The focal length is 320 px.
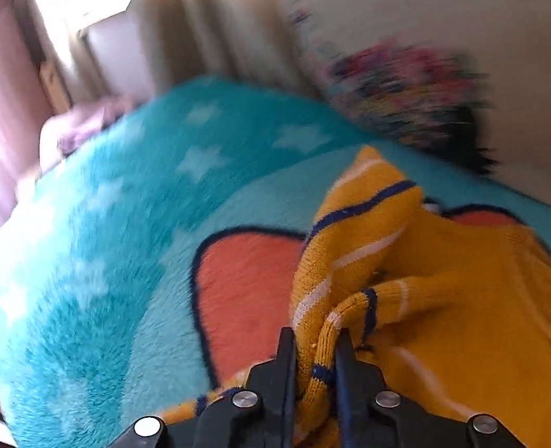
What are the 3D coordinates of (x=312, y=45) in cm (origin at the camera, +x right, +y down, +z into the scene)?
(2.9, -16.6, 26.3)

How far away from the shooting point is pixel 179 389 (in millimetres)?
176

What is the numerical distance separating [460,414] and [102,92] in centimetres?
132.3

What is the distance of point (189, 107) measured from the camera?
42.9 cm

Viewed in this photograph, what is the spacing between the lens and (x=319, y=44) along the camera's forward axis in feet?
0.837

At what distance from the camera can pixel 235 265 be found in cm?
23.5

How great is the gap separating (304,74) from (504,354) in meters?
0.399

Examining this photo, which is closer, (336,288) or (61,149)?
(336,288)

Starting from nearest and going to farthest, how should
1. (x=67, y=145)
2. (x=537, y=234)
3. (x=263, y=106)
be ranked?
1. (x=537, y=234)
2. (x=263, y=106)
3. (x=67, y=145)

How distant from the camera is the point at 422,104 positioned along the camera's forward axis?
22.0cm

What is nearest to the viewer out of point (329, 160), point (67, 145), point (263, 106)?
point (329, 160)

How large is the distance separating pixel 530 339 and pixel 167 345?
232 mm

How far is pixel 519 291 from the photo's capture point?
0.508ft

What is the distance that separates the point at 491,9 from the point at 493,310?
182 millimetres

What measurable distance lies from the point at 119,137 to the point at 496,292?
0.469 meters

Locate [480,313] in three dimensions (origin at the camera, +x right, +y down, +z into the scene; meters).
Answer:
(0.115, 0.049, 0.150)

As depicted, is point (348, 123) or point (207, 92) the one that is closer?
point (348, 123)

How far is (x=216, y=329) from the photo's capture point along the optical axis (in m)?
0.202

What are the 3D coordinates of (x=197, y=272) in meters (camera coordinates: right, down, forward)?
(-0.059, 0.036, 0.235)

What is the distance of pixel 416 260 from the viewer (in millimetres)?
168

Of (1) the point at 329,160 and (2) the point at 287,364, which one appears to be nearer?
(2) the point at 287,364

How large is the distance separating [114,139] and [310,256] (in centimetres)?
40.4

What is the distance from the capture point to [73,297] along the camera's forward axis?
0.777 feet
